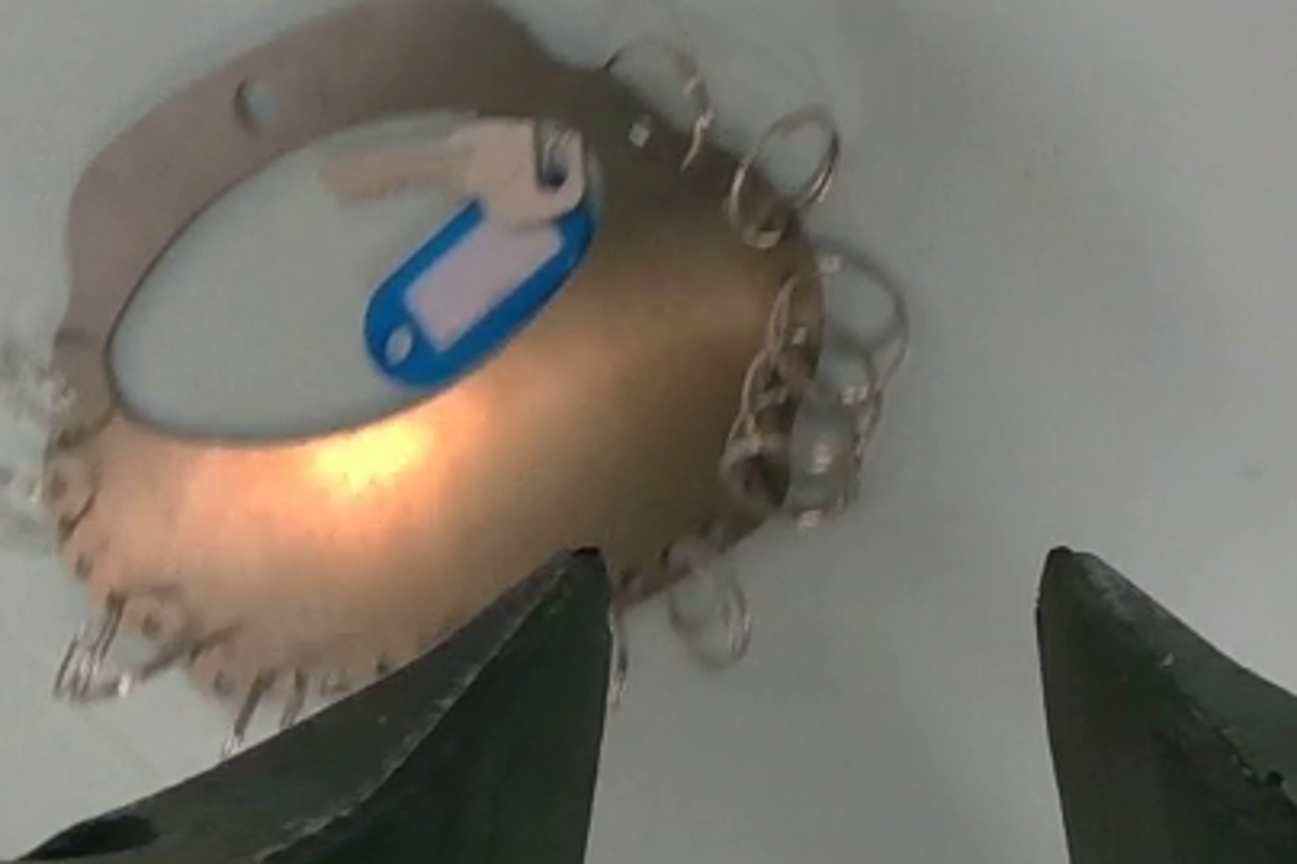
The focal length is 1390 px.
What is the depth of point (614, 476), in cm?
24.9
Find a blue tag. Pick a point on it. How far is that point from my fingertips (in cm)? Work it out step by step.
Where the fingertips would meet: pixel (825, 585), depth ≈ 14.9 cm
Blue tag: pixel (473, 284), depth ≈ 25.1 cm
Ahead = object depth - fingertip depth = 25.1 - 14.9 = 10.2 cm
Right of the fingertips ≈ -6.4 cm
Down from the fingertips ≈ -4.3 cm
Total distance = √(ahead² + right² + down²) = √(10.2² + (-6.4)² + (-4.3)²) = 12.8 cm
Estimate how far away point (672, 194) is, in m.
0.237
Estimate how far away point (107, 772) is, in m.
0.294
